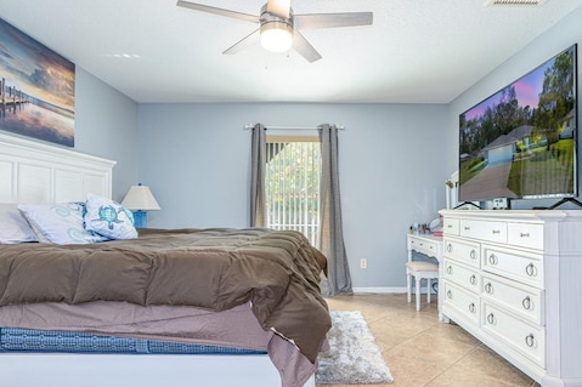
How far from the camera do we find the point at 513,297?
78.7 inches

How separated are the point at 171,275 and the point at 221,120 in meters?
3.27

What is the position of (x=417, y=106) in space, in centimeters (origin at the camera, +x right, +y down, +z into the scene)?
(163, -111, 443)

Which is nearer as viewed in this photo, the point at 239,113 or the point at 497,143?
the point at 497,143

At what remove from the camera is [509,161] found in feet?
8.03

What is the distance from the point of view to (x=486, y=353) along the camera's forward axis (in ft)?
7.83

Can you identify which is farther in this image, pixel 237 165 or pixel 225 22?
pixel 237 165

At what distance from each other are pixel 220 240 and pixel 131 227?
2.84 ft

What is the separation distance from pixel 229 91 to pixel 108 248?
2.68 metres

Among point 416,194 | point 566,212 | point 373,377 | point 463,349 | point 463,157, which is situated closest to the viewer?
point 566,212

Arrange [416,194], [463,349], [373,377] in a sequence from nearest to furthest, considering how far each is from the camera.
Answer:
[373,377] < [463,349] < [416,194]

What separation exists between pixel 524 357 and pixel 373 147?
2.97 meters

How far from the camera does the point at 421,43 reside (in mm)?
2812

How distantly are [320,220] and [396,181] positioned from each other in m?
1.10

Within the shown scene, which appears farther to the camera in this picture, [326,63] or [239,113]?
[239,113]

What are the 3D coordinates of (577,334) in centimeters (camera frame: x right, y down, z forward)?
(148, 73, 169)

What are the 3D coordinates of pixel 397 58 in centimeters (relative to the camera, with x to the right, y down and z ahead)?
(96, -120, 310)

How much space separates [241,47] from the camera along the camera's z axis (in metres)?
2.35

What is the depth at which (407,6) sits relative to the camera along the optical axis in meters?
2.32

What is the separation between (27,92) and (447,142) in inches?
170

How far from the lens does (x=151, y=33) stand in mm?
2765

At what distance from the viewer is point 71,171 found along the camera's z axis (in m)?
3.23

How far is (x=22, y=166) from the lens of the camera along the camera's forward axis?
2.71 meters
